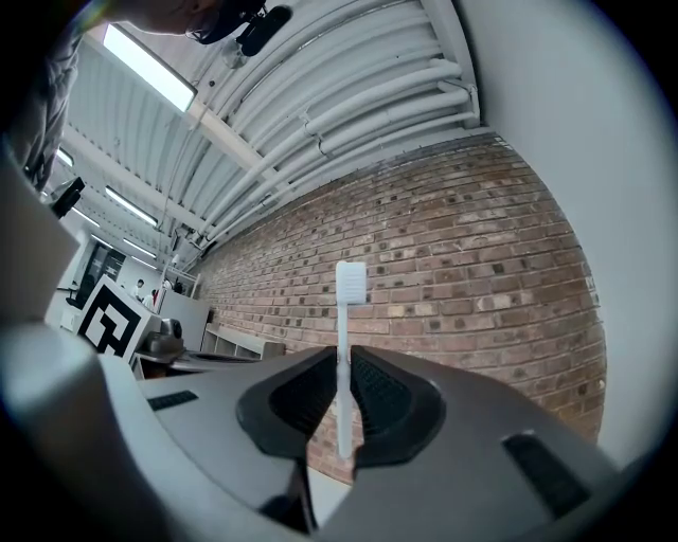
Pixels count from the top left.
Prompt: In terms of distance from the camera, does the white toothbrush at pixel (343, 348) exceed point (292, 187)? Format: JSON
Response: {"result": false}

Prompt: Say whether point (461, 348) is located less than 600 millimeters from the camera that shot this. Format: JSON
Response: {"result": true}

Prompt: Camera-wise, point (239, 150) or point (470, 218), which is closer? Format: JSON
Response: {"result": "point (470, 218)"}

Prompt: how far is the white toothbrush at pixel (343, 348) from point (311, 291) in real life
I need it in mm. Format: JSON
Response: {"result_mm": 715}

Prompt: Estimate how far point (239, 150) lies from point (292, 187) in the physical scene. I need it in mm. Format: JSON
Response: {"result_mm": 643}

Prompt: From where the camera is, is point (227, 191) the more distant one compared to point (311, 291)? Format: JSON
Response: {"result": true}

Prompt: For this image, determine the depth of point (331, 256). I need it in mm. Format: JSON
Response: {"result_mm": 832}

